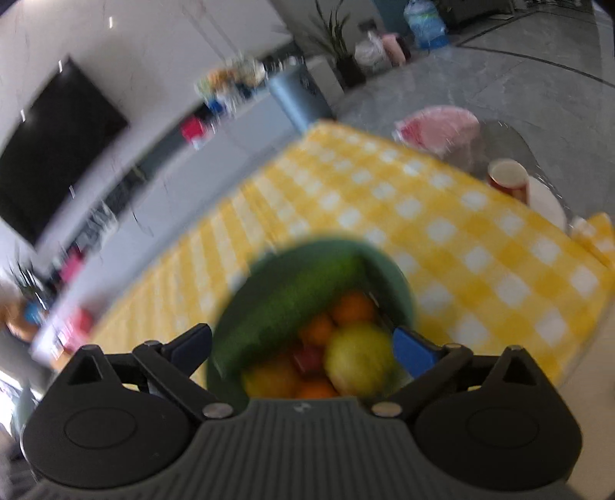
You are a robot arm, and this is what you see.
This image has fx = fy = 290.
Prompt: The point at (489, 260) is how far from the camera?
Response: 234 millimeters, roughly.

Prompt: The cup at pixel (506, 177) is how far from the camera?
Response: 429 millimeters, roughly.

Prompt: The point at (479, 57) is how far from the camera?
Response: 1269 millimeters, roughly.

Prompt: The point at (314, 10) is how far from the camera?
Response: 1461 millimeters, roughly.

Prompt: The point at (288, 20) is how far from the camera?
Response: 1467 millimeters, roughly.

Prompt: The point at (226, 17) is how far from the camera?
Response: 1316 millimeters, roughly.

